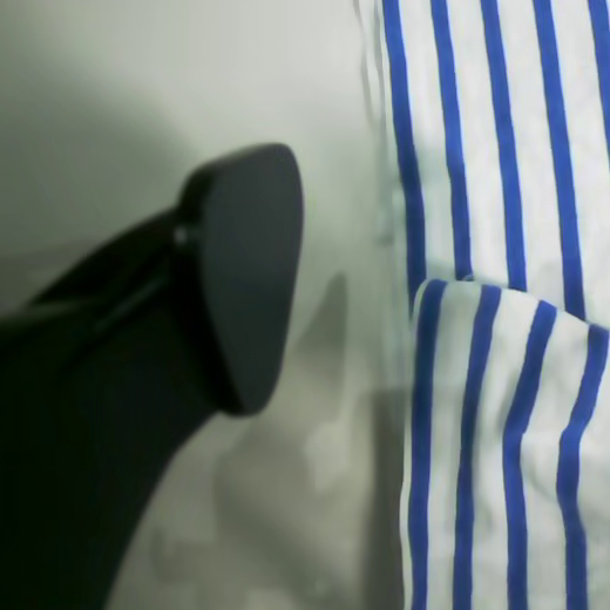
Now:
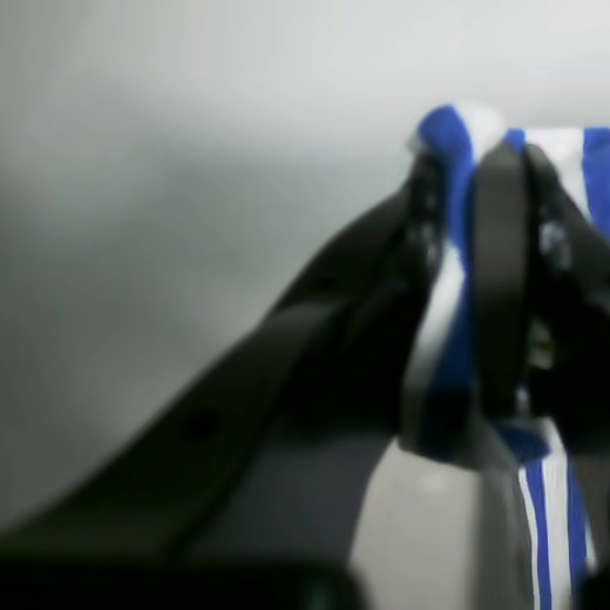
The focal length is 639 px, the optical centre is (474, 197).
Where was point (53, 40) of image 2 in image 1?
out of view
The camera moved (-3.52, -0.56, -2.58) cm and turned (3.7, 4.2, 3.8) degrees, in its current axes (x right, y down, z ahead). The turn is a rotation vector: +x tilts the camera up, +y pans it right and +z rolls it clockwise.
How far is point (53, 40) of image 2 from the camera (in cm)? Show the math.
Match in image 1: out of view, so can't triangulate
Depth by eye ≈ 30.5 cm
